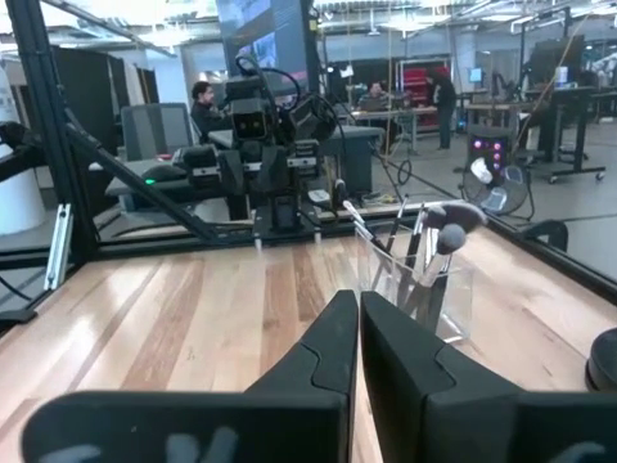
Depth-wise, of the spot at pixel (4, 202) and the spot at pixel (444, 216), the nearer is the spot at pixel (444, 216).
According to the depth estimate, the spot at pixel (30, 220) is 409.8 cm from the camera.
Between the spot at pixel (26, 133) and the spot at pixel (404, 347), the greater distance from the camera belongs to the spot at pixel (26, 133).
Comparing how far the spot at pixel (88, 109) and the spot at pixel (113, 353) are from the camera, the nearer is the spot at pixel (113, 353).
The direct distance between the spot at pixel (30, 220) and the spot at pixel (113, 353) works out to 442.3 cm.
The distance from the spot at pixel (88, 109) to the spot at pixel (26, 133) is 338.6 cm.
